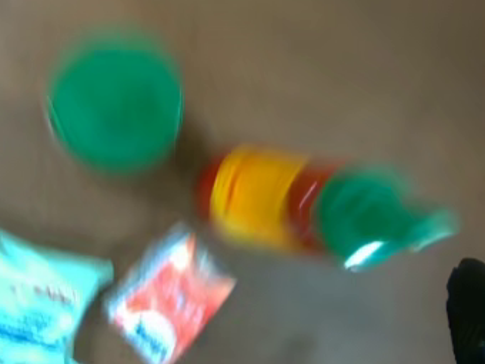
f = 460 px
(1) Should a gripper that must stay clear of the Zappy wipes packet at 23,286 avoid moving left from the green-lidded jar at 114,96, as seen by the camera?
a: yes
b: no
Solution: a
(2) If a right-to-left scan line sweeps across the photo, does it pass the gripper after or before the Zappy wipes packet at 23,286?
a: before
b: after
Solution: a
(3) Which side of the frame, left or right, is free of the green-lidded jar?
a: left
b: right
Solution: b
